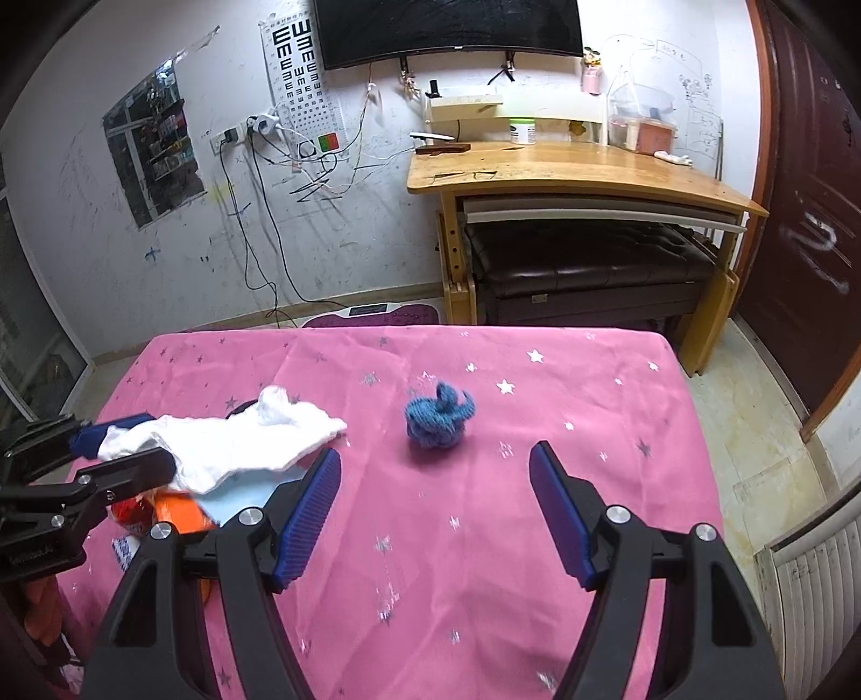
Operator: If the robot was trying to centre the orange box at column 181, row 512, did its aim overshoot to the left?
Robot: no
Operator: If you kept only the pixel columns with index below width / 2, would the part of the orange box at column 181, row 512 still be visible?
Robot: yes
